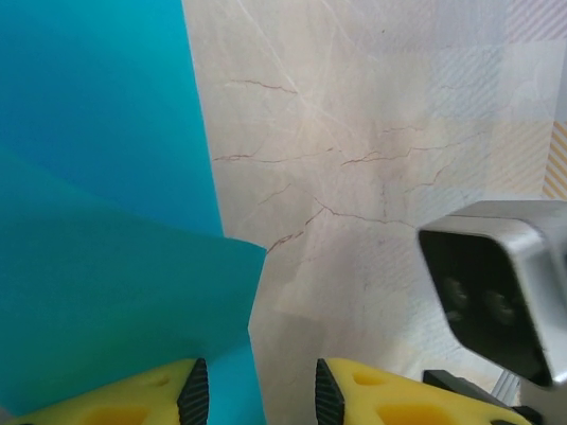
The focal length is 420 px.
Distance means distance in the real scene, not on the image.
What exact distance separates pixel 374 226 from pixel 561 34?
345 millimetres

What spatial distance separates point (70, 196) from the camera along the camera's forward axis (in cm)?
6.6

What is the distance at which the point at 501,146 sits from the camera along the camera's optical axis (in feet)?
0.933

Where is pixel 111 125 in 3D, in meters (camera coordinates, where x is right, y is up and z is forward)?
(-0.030, 0.015, 0.070)

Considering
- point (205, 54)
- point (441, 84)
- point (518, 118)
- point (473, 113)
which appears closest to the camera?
point (205, 54)

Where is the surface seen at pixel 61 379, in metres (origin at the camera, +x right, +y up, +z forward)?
(-0.039, -0.029, 0.070)

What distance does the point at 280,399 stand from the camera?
0.126m

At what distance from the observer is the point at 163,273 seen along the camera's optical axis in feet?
0.275

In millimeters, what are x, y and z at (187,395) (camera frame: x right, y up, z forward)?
(-17, -32, 71)

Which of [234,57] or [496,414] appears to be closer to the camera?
[496,414]

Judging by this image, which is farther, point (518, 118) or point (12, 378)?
point (518, 118)

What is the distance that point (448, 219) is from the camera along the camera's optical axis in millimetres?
126

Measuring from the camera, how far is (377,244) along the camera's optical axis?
16.2cm

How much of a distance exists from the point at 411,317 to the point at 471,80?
0.122m

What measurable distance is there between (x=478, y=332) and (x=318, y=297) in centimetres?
4.7

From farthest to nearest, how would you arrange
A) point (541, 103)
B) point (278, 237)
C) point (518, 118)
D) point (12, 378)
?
point (541, 103)
point (518, 118)
point (278, 237)
point (12, 378)

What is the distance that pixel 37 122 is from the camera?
61 millimetres

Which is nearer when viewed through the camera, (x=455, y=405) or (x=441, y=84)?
(x=455, y=405)

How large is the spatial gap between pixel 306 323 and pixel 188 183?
0.221 feet

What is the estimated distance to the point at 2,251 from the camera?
59 mm

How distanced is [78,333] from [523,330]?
0.325 feet

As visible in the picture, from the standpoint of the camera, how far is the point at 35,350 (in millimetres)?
65

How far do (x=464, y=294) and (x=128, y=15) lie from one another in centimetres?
10.9
